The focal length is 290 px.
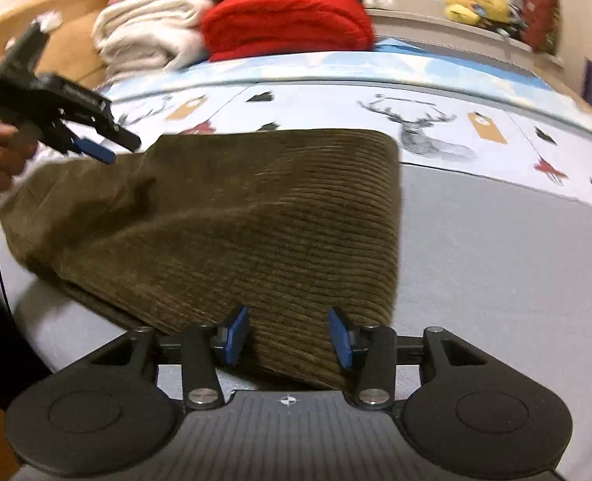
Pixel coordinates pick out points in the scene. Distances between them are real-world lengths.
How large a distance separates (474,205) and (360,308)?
0.204m

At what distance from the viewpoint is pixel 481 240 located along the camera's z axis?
0.238m

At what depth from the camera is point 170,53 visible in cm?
83.3

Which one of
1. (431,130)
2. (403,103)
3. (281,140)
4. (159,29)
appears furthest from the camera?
(159,29)

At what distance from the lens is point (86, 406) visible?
0.043 meters

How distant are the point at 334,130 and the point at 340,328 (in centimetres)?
21.2

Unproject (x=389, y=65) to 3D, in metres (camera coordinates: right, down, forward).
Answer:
(0.253, -0.472, 0.649)

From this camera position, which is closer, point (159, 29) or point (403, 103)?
point (403, 103)

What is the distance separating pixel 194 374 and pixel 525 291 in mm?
263

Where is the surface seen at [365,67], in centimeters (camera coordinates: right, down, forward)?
(18.1, -45.0, 64.0)

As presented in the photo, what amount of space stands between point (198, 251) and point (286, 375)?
12.1 centimetres

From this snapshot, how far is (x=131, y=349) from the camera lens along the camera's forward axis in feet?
0.248

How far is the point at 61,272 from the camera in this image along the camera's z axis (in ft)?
0.744

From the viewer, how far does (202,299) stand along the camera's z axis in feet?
0.618

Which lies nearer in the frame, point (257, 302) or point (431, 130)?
point (257, 302)

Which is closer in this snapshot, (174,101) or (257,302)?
(257,302)

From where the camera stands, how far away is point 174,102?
0.603m

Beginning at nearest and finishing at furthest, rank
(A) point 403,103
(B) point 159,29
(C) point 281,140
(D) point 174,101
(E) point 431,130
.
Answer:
(C) point 281,140, (E) point 431,130, (A) point 403,103, (D) point 174,101, (B) point 159,29

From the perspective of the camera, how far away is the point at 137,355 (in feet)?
0.227

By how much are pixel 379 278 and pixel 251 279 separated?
0.281 feet

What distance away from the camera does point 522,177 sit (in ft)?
1.002

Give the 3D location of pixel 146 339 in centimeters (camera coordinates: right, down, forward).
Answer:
(-4.7, 3.1, 7.9)

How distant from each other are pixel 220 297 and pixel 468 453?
6.83 inches
